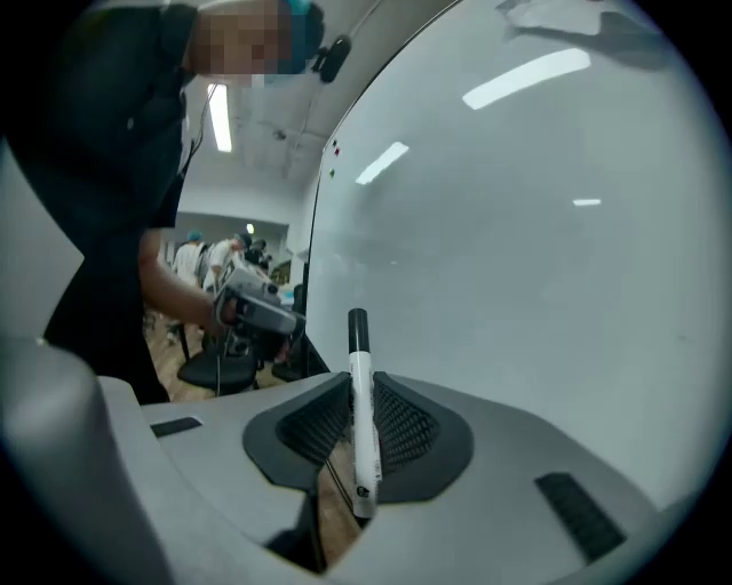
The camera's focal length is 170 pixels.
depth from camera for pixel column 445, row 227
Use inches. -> That's 6.8 inches.
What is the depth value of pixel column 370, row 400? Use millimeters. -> Approximately 104 millimeters.
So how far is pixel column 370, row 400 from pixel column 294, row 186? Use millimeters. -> Around 4322 millimeters, point to point.
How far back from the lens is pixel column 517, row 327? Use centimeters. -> I'd say 10.6 centimeters.
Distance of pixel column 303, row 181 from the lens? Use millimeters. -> Close to 3250 millimeters.
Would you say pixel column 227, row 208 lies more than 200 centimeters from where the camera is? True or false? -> true
